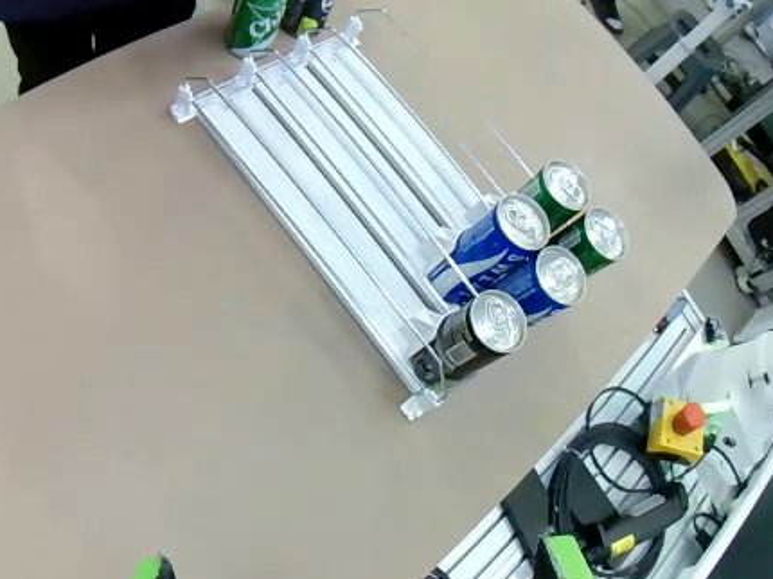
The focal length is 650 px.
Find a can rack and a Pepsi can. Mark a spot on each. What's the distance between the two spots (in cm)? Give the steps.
Can rack: pixel (349, 168), depth ~ 62.7 cm
Pepsi can: pixel (549, 285), depth ~ 49.4 cm
Offset in the image plane ~ 20.3 cm
Depth offset = 62.7 - 49.4 = 13.3 cm
Total distance = sqrt(offset in the image plane**2 + depth offset**2) = sqrt(20.3**2 + 13.3**2) = 24.3 cm
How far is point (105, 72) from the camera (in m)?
0.59
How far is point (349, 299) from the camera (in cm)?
58.7
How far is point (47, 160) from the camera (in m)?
0.55
